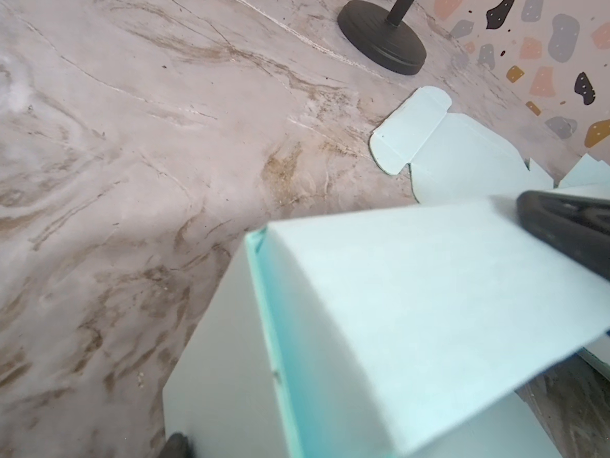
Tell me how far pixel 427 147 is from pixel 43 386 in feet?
1.12

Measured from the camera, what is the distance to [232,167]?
217 mm

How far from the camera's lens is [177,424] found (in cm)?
10.6

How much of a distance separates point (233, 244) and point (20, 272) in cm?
9.8

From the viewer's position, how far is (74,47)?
208 millimetres

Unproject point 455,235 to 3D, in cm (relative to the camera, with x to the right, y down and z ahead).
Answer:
(3.1, 0.2, 8.2)

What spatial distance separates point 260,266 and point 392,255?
0.03 metres

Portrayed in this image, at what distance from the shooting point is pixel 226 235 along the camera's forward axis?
0.609 ft

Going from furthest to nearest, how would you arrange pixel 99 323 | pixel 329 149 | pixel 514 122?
pixel 514 122 → pixel 329 149 → pixel 99 323

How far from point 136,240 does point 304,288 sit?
0.13 m

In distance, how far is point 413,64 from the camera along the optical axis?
434mm

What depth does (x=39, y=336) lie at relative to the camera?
11.5 centimetres

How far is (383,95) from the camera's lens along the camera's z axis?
0.38 m

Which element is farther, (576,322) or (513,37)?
(513,37)

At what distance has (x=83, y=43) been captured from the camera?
215 mm

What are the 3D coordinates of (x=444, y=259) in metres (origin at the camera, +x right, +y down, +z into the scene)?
(0.026, 0.006, 0.073)

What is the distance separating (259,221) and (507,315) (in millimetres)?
150

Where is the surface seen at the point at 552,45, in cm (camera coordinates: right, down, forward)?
(36.1, -25.4, 61.8)

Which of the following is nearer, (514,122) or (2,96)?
(2,96)

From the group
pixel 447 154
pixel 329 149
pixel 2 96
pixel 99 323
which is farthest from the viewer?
pixel 447 154

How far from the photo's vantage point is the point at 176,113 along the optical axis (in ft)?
0.72

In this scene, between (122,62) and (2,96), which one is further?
(122,62)

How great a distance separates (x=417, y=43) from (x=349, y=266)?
46.8cm
